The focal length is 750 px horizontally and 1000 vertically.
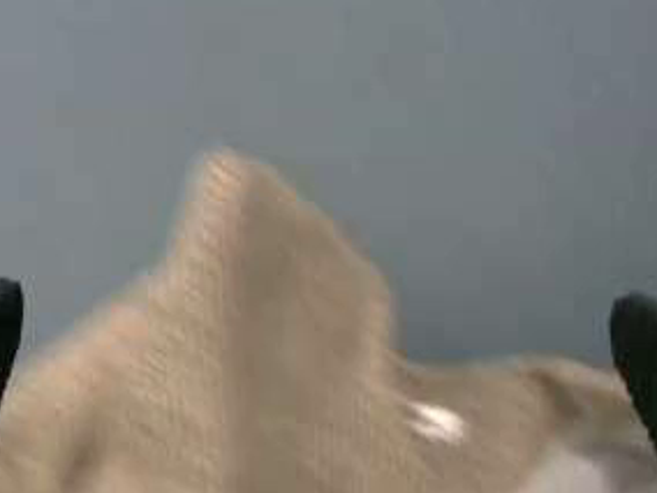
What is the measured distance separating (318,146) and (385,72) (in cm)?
5.2

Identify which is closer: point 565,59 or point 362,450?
point 362,450

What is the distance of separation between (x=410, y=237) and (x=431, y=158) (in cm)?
4.1

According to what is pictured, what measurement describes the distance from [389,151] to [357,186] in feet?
0.085

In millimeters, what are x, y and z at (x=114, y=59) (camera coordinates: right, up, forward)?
(-124, 81, 430)

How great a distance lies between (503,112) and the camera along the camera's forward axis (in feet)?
1.633

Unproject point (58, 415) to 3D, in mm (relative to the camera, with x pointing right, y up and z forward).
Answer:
(-104, -49, 279)

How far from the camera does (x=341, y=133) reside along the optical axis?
47.5 cm

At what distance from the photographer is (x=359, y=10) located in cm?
45.7

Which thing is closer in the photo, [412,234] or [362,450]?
[362,450]

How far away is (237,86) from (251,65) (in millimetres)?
12

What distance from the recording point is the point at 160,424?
27.3 centimetres

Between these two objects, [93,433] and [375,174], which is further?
[375,174]

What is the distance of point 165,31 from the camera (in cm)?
43.3

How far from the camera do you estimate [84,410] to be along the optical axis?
27.8 centimetres

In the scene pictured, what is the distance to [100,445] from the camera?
27.5 cm

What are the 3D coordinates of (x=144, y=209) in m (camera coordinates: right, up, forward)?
(-0.114, 0.017, 0.458)

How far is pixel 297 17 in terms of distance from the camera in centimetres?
44.9

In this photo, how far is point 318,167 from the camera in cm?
47.7

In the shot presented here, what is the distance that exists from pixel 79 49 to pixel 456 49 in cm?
22.6

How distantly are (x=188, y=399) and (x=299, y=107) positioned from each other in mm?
220
